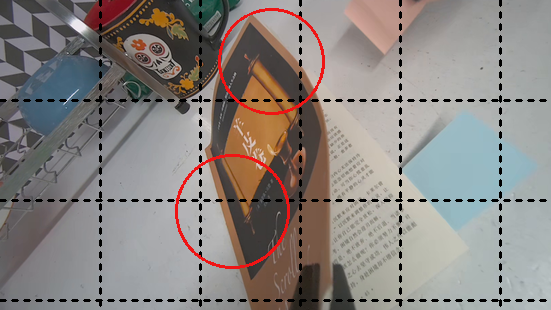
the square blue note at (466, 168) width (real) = 6.8 cm
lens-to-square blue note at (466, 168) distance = 16.4 cm
